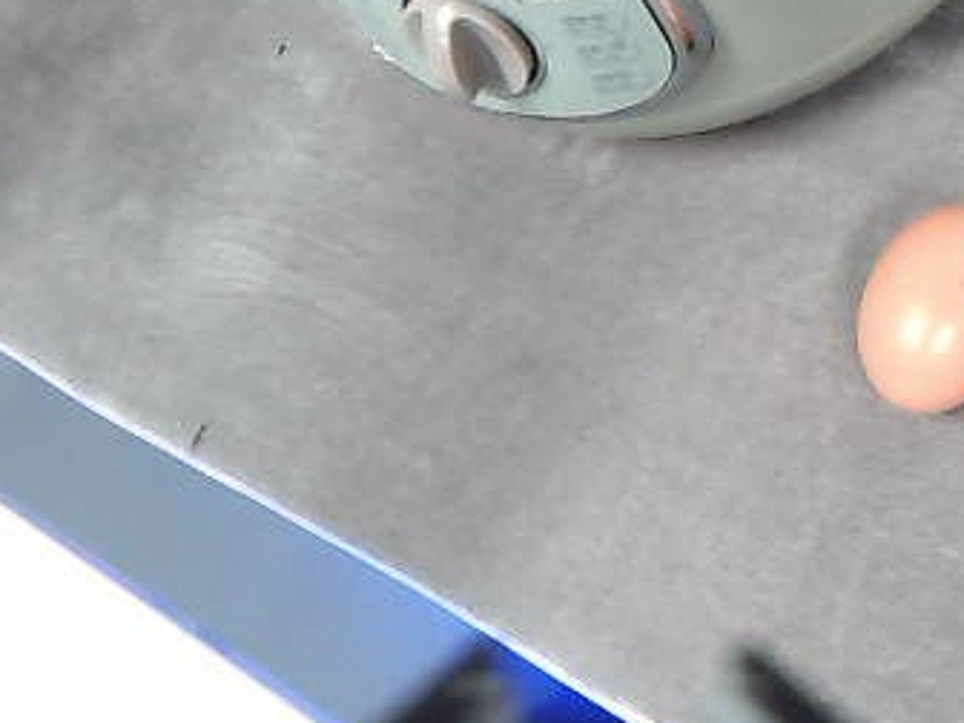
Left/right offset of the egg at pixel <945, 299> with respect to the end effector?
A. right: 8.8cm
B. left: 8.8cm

A. right: 8.8cm

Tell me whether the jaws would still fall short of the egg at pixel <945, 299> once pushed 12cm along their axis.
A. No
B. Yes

B. Yes

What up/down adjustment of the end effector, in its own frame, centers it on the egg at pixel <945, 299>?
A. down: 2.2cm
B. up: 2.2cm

A. down: 2.2cm

